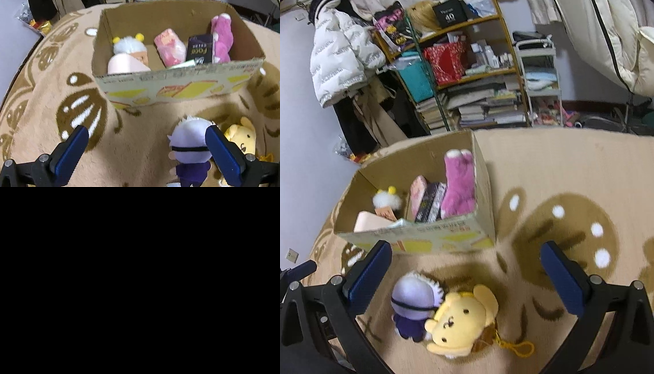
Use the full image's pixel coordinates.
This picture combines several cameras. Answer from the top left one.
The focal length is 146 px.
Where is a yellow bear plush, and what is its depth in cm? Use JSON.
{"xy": [242, 138], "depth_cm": 17.4}
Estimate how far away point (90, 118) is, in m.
0.243
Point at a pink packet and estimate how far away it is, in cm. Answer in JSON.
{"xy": [169, 48], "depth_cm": 26.1}
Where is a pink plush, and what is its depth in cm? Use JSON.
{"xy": [221, 41], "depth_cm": 21.8}
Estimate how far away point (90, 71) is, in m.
0.287
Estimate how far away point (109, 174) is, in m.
0.194
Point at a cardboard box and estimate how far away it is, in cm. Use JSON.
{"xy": [180, 88], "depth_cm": 20.3}
